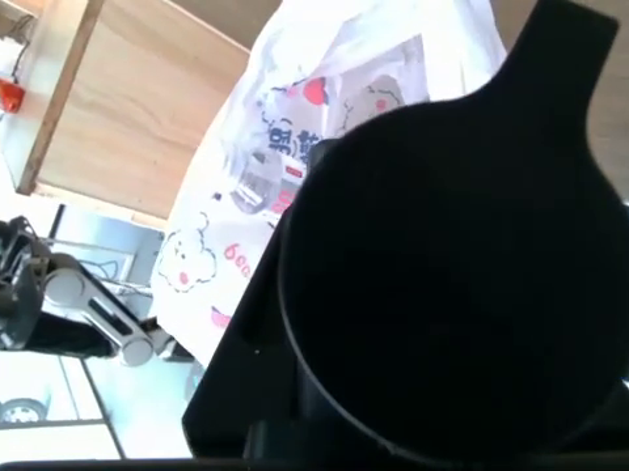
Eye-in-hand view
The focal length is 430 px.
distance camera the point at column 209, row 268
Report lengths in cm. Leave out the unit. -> 39.8
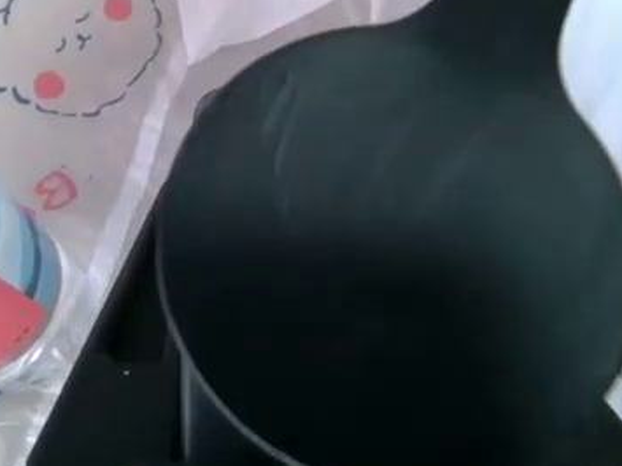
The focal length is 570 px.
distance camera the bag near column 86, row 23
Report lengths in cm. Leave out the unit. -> 23.8
